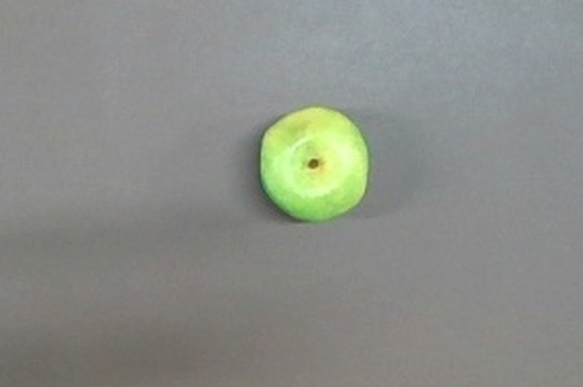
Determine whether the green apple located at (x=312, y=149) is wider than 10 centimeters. no
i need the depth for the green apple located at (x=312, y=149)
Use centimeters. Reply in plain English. It's roughly 52.3 centimeters from the lens.
